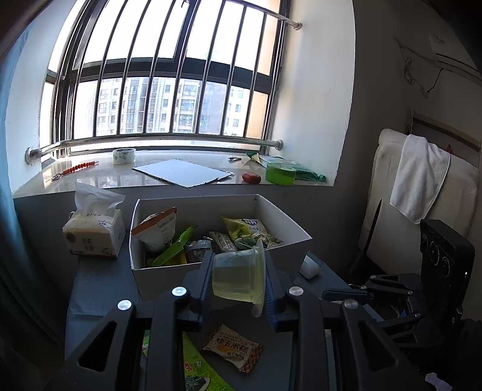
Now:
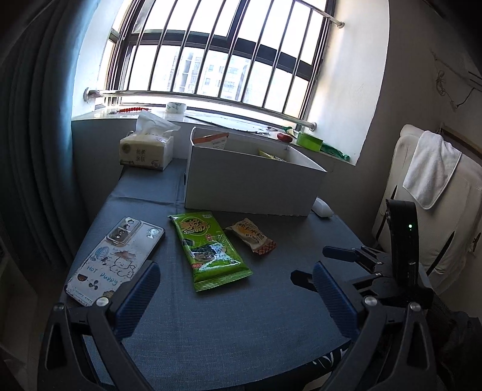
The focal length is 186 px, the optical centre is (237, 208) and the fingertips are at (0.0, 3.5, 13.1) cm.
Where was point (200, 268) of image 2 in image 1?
out of view
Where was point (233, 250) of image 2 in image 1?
[218, 377]
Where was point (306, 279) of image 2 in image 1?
out of view
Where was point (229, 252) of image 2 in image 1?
[214, 381]
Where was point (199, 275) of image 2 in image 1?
out of view
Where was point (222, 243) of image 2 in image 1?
[204, 373]
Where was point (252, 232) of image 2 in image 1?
[234, 347]
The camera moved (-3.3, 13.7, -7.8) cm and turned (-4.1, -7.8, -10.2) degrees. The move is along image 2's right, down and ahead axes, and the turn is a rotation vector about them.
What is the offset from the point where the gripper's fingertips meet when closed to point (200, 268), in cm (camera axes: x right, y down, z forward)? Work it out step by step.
Match in image 1: out of view, so can't triangulate
Depth by eye ≈ 21.3 cm
Right of the camera ≈ -4.5 cm
Down from the camera ≈ 7.3 cm
Offset = (right, down, depth) − fingertips = (-4.5, 7.3, 21.3) − (0.0, 3.5, 13.1) = (-4.5, 3.8, 8.2) cm
Would the fingertips close on that exact spot? no
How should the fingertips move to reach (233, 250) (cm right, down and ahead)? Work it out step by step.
Match in image 1: (218, 377)
Lens distortion: too large to triangulate
Depth by eye ≈ 25.8 cm
Right of the camera = (x − centre x) × depth / focal length = (233 − 237) × 25.8 / 186 = -0.6 cm
Down from the camera = (y − centre y) × depth / focal length = (250 − 208) × 25.8 / 186 = 5.8 cm
Offset = (right, down, depth) − fingertips = (-0.6, 5.8, 25.8) − (0.0, 3.5, 13.1) = (-0.6, 2.3, 12.7) cm
Would the fingertips close on that exact spot? no
